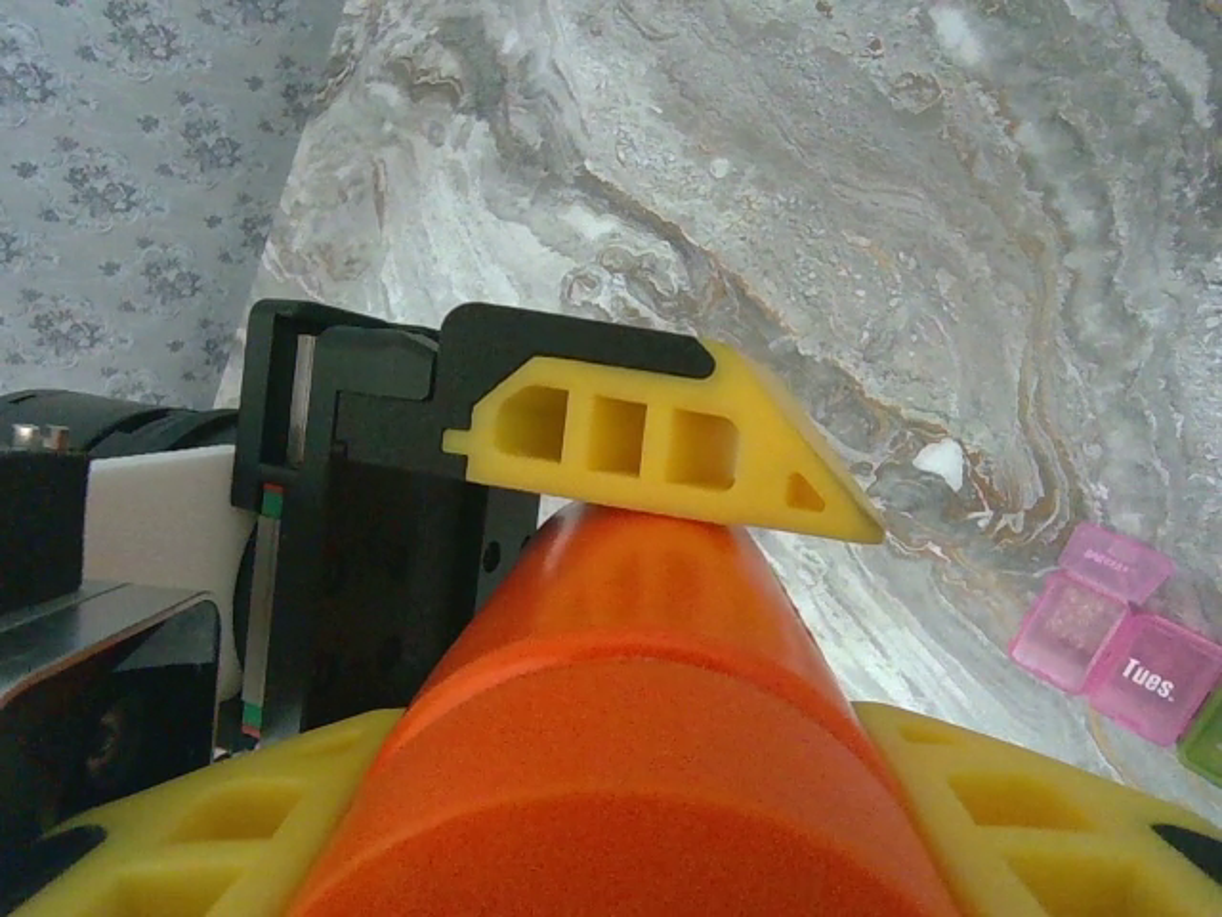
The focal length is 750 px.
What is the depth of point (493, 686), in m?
0.06
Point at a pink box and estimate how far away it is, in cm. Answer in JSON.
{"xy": [1156, 669], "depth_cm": 25.2}
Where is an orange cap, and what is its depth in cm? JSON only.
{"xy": [634, 740], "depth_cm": 5.4}
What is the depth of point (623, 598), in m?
0.07
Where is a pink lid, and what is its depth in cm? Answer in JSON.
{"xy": [1117, 564], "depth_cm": 25.4}
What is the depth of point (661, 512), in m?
0.11
